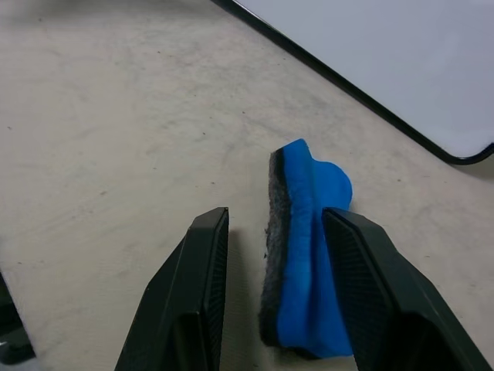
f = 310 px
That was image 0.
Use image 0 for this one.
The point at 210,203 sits 0.125 metres from the camera.
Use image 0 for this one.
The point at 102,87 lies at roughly 0.150 metres from the camera.
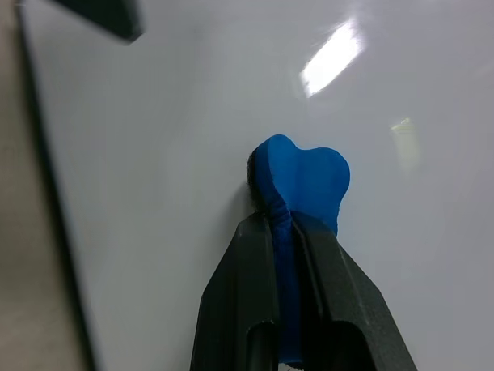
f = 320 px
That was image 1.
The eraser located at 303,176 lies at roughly 0.105 metres from the camera.
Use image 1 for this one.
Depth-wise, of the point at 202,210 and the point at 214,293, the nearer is the point at 214,293.
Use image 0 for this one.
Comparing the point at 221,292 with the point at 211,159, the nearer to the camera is the point at 221,292.
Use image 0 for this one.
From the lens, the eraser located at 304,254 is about 0.094 metres away.
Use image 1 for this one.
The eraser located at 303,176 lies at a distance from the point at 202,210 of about 0.037 metres.
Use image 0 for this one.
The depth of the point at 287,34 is 0.197 metres.
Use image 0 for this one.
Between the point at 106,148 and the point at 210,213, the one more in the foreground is the point at 210,213.
